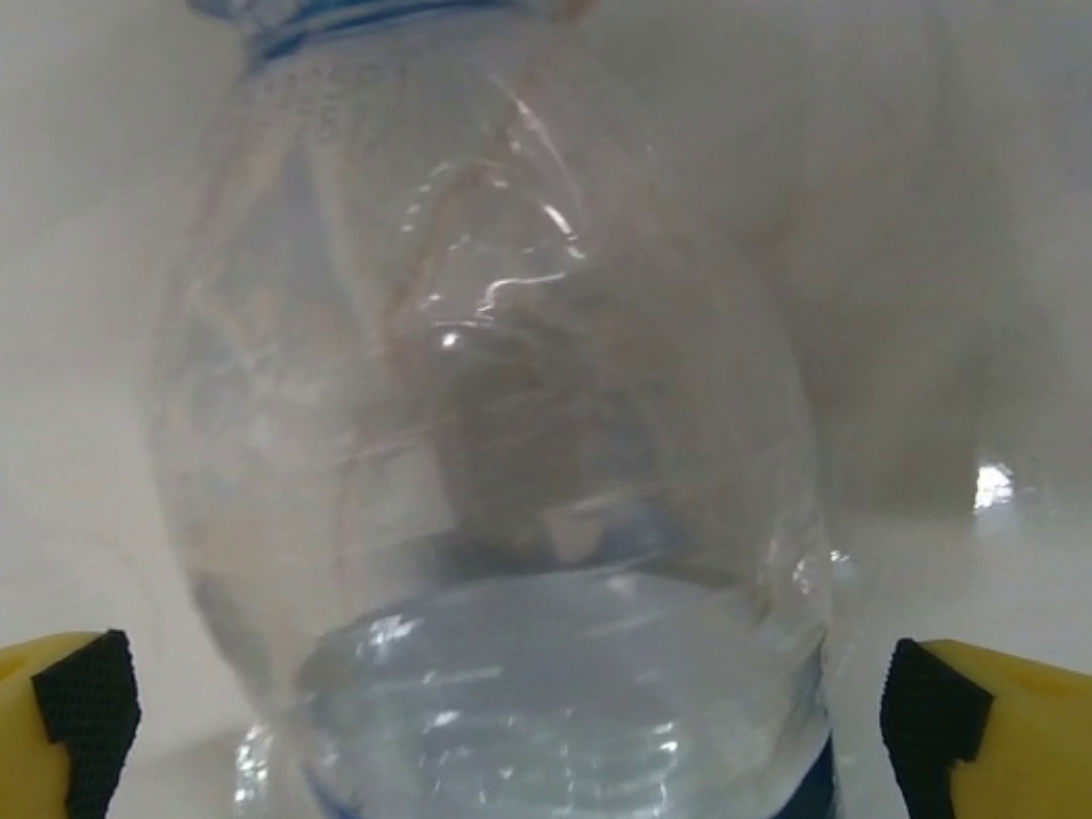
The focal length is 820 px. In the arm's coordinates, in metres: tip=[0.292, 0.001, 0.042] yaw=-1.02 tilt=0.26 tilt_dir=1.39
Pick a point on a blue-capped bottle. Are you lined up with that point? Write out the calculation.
Blue-capped bottle: pixel (482, 436)
Going straight down, the gripper lands at: (522, 634)
Error right in the picture ~ -0.007 m
Error up in the picture ~ 0.022 m
Picture right, in the arm's axes = (cos(yaw), sin(yaw)) = (cos(-1.02), sin(-1.02)) = (0.523, -0.852)
Picture up, in the arm's axes = (-sin(yaw), cos(yaw)) = (0.852, 0.523)
Move = error right * picture right + error up * picture up = -0.007 * (0.523, -0.852) + 0.022 * (0.852, 0.523) = (0.015, 0.017) m
Goal = tip + move = (0.292, 0.001) + (0.015, 0.017) = (0.307, 0.018) m
Distance to move = sqrt(0.015**2 + 0.017**2) = 0.023 m
Lined up (within 0.02 m)? 0.023 >= 0.02, so no
